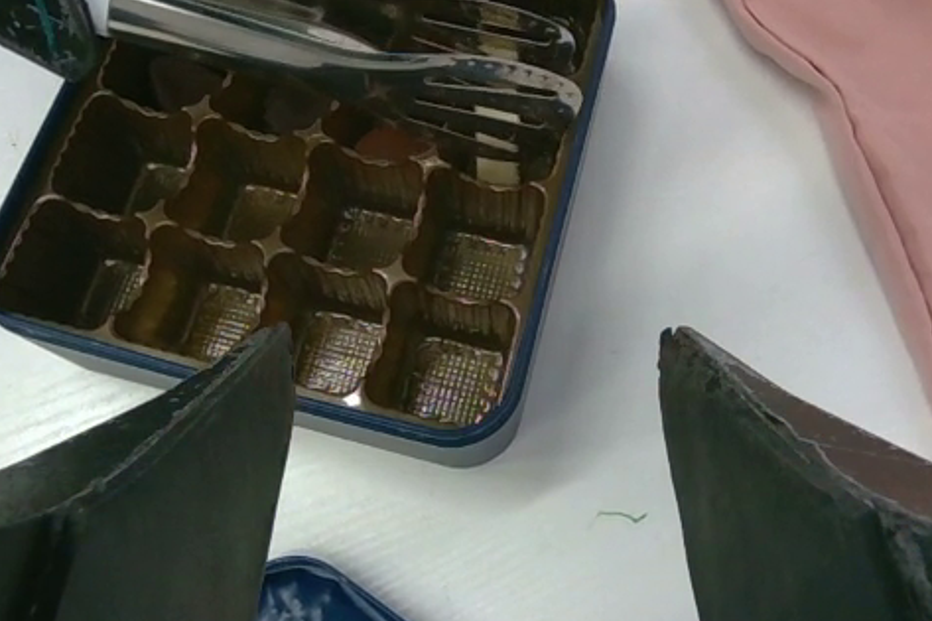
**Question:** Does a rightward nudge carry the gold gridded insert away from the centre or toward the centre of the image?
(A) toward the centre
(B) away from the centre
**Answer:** A

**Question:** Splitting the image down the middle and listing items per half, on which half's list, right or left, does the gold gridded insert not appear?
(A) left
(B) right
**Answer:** B

